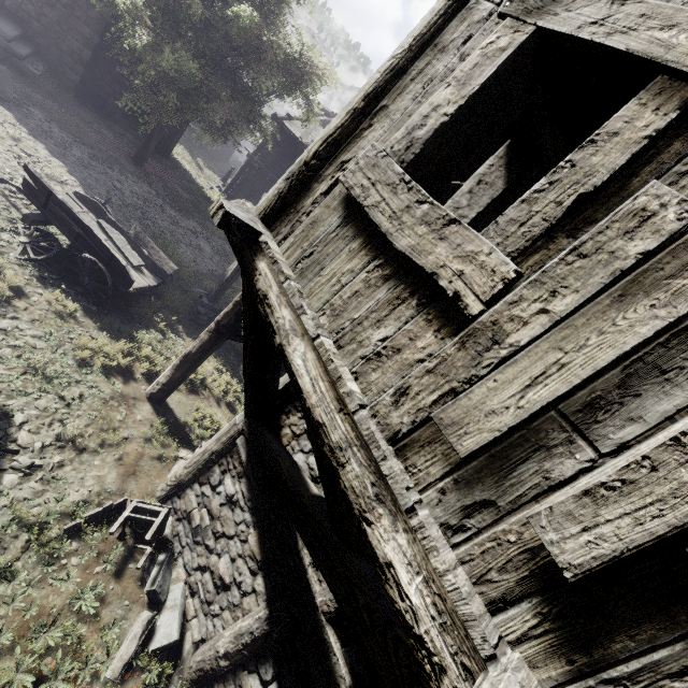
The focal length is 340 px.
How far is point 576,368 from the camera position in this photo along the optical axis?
4.30 feet

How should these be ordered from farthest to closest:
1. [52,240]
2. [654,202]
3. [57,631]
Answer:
1. [52,240]
2. [57,631]
3. [654,202]

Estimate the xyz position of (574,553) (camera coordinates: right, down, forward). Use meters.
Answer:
(0.76, 0.69, 1.13)

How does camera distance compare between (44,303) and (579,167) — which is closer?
(579,167)

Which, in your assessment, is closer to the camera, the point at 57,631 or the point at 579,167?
the point at 579,167

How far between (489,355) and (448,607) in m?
1.00

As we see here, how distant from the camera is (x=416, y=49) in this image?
2203 mm

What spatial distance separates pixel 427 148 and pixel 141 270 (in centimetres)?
940

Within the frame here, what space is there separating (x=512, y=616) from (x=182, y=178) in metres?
25.0

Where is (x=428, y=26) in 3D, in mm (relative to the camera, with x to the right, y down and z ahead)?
(533, -2007, 2174)

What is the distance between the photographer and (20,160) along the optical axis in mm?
9867

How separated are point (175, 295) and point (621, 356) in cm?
1124

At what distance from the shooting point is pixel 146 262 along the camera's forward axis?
9.48 meters

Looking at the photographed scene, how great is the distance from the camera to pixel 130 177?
595 inches

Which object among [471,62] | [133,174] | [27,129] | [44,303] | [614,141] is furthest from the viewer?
[133,174]

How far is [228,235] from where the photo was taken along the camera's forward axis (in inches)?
110

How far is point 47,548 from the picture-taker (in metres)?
4.35

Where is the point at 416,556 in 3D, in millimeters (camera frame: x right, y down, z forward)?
(298, 872, 1412)

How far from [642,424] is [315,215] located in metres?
2.10

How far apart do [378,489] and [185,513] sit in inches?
209

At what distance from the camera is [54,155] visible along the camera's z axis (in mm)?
11562

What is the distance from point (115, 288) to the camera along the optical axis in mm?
8859

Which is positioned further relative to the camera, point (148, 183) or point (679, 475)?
point (148, 183)
